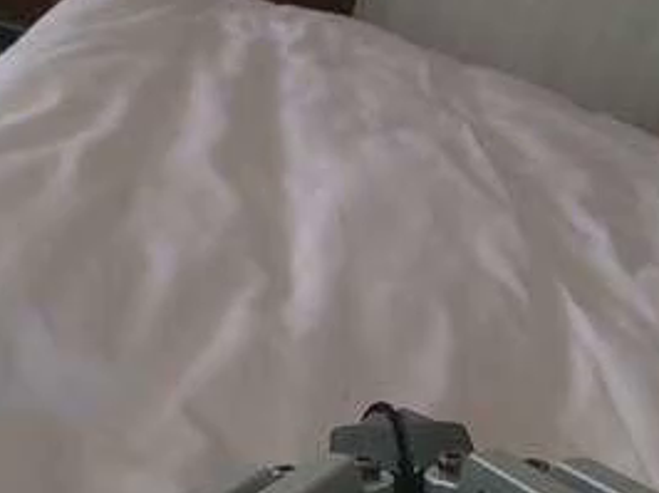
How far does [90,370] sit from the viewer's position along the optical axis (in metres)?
0.447

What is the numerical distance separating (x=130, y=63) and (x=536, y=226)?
1.299 ft

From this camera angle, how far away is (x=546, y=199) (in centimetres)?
98.4

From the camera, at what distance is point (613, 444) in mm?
568

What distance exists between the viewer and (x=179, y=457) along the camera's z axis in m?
0.423

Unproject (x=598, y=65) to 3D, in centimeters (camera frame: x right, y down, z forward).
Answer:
(98.7, -66.5, 356.8)

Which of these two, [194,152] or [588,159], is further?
[588,159]

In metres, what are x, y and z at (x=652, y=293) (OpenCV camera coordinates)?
(0.268, 0.039, 0.812)

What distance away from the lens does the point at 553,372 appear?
2.055ft

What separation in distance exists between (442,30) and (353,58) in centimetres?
228.9

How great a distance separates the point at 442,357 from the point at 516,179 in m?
0.448

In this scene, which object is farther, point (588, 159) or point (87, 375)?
point (588, 159)

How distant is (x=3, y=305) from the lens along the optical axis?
0.448 metres

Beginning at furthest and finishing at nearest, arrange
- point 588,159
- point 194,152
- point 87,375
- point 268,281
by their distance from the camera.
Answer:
point 588,159 → point 194,152 → point 268,281 → point 87,375

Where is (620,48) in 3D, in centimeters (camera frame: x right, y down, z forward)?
(106.4, -72.5, 354.8)

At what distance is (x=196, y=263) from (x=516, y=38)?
3.118m

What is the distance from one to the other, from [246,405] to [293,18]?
3.263 ft

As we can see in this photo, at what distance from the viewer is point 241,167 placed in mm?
758

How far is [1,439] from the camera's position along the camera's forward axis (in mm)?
379

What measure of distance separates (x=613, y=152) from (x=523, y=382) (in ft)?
2.648

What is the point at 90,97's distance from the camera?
76.6 cm

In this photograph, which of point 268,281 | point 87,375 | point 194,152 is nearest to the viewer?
point 87,375

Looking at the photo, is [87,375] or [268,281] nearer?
[87,375]
